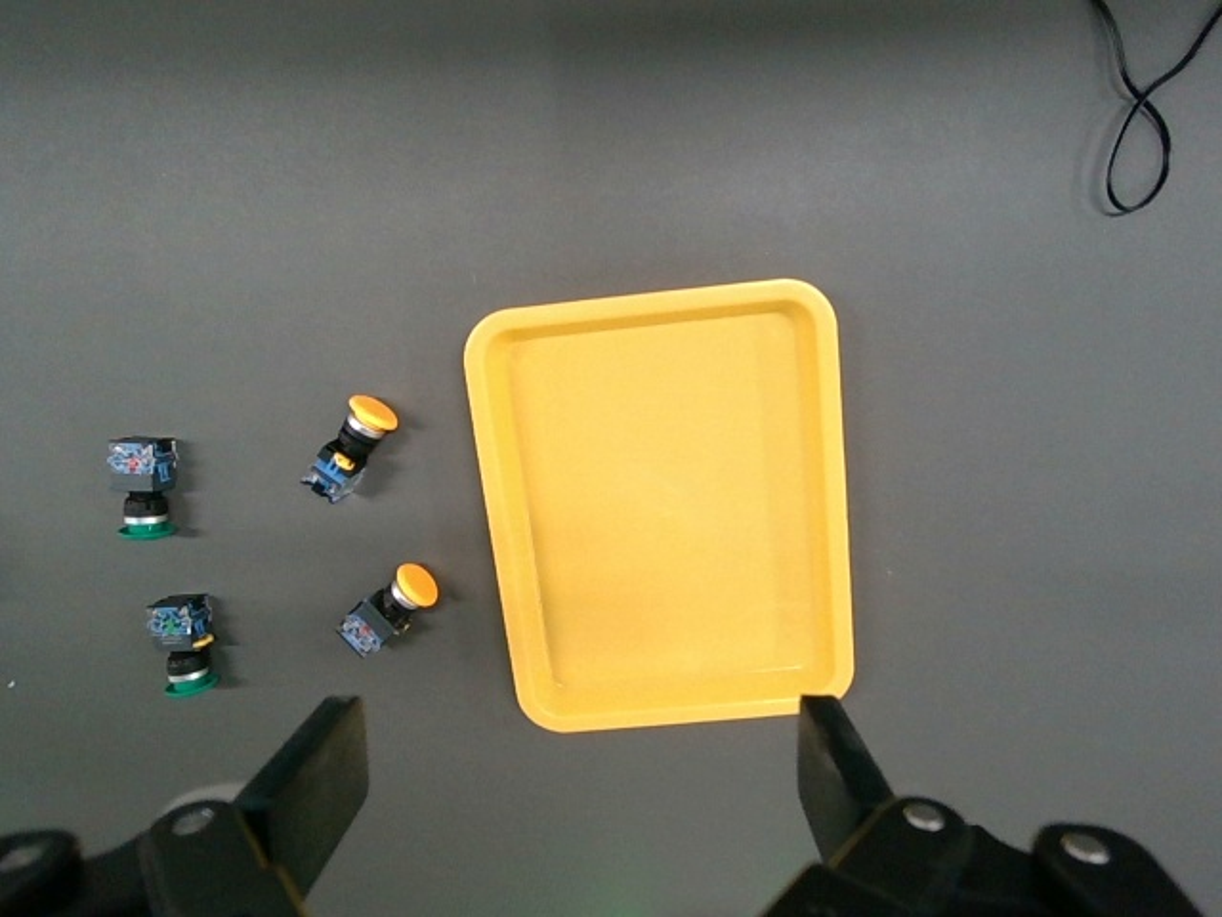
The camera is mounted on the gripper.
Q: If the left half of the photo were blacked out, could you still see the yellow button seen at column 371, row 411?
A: no
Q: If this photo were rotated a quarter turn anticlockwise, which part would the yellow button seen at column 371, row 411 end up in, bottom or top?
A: bottom
